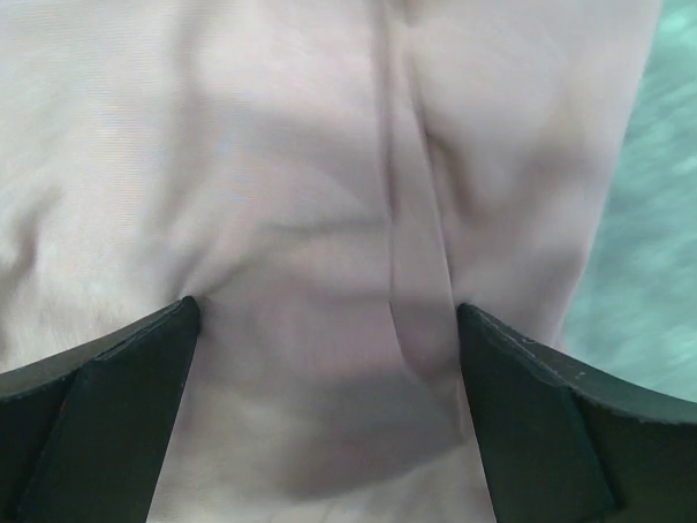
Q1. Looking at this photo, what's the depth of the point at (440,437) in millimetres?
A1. 158 millimetres

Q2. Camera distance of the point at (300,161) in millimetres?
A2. 141 millimetres

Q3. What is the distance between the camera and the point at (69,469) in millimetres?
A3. 82 millimetres

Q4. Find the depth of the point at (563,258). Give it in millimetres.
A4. 155 millimetres

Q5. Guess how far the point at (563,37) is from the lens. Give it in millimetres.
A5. 145 millimetres

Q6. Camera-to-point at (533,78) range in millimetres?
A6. 146 millimetres

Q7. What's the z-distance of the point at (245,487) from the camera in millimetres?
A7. 158 millimetres

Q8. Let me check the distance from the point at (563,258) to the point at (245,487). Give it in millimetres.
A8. 137 millimetres

